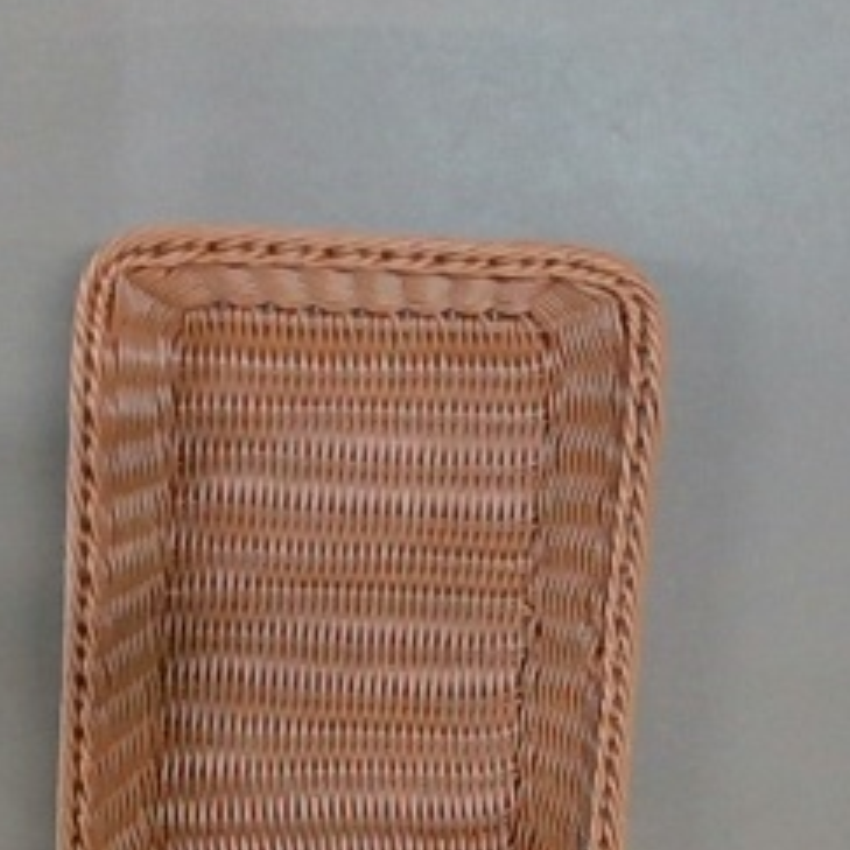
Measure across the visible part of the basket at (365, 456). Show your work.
True span: about 23.9 cm
Edge pixels: (67, 614), (634, 632)
Span in pixels = sqrt((634 - 67)^2 + (632 - 614)^2) = 567 px
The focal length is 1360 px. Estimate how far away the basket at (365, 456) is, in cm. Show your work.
Depth = focal length * true span / span in pixels = 1360 * 23.9 / 567 = 57.3 cm
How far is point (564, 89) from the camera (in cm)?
60.1
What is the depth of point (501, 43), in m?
0.60
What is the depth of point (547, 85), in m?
0.60
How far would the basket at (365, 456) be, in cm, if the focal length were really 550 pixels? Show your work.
Depth = focal length * true span / span in pixels = 550 * 23.9 / 567 = 23.2 cm
